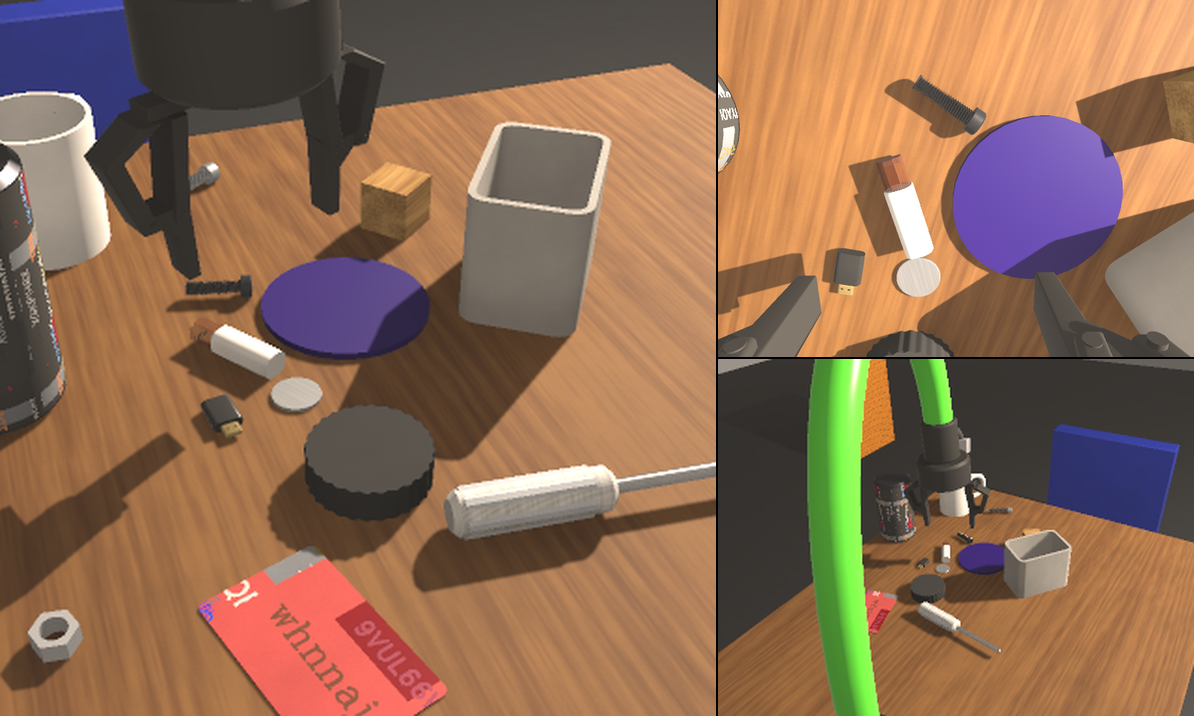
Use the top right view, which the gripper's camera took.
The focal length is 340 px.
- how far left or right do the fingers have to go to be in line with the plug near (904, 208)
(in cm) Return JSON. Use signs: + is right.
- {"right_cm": -1.4}
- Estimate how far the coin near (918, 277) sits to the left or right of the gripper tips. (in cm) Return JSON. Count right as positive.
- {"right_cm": -1.0}
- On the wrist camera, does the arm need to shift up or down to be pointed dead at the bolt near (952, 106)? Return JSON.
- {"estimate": "up"}
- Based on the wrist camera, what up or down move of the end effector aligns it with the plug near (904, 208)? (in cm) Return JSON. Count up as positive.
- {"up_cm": 1.0}
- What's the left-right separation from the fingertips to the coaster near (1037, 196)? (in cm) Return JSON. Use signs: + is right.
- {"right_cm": 5.2}
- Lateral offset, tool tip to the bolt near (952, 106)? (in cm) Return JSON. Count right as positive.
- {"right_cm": 0.9}
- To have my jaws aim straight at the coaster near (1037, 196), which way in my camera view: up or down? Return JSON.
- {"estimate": "up"}
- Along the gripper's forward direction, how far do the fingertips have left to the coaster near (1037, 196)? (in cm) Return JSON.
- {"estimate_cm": 6.7}
